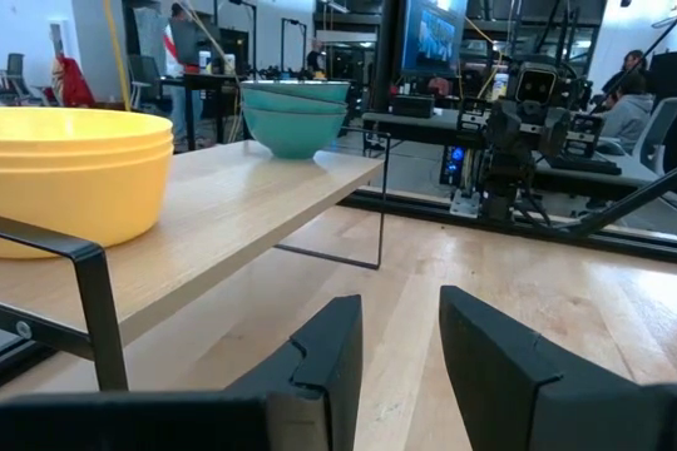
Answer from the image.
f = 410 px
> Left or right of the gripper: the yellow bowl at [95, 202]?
Left
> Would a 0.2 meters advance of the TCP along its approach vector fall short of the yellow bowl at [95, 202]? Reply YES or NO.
NO
